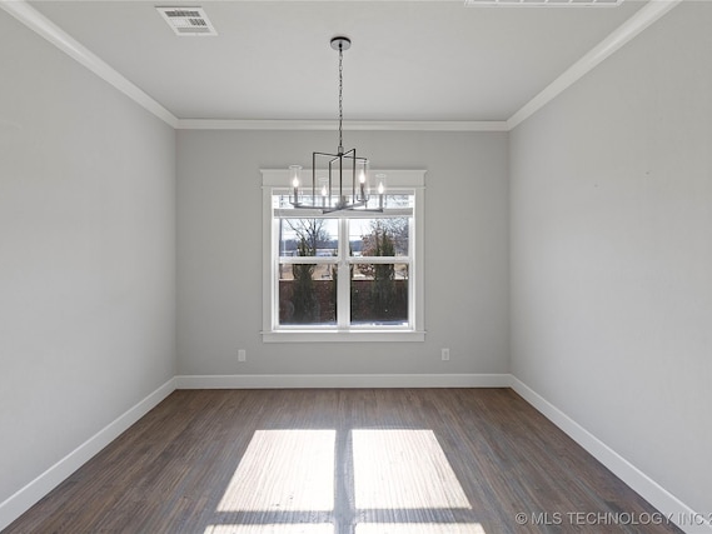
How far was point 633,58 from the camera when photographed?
8.54ft

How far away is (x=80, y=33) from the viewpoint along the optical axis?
8.55ft

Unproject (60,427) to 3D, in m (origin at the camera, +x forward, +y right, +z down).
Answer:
(2.61, -1.86, 1.01)

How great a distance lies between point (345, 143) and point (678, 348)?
3308mm

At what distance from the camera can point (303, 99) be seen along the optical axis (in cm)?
375

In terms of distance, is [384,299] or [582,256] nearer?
[582,256]

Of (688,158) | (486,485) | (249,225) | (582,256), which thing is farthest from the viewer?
(249,225)

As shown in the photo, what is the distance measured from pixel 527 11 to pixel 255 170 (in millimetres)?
2848

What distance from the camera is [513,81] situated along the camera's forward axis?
11.4 feet

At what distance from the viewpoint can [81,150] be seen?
9.33 ft

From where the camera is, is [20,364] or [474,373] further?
[474,373]

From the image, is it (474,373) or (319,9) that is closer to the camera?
(319,9)

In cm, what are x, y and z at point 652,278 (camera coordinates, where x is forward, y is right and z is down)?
(246, 169, 6)

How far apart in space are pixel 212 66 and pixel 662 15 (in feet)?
9.34

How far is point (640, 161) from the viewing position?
101 inches

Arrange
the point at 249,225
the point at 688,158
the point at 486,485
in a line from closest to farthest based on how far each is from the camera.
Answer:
the point at 688,158 < the point at 486,485 < the point at 249,225

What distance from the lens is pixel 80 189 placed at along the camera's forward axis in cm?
283

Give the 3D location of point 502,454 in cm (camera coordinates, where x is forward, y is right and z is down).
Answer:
(303, 103, 133)

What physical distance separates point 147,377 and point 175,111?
2.55 m

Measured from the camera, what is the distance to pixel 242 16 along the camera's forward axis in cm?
246

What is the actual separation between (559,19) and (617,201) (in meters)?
1.18

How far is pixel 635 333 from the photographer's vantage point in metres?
2.61

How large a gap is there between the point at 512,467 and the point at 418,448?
0.64 metres
